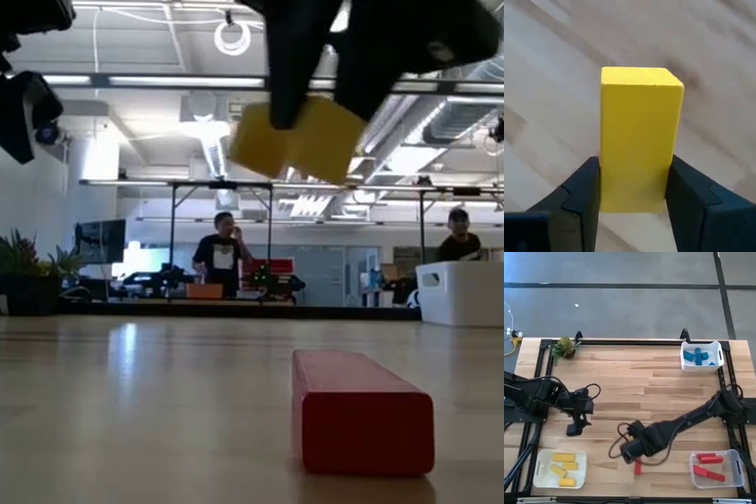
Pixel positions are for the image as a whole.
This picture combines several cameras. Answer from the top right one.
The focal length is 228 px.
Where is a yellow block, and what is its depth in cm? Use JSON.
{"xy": [640, 120], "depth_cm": 8.2}
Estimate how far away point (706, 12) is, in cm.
18.2
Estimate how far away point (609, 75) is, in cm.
8.8
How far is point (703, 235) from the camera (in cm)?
6.3
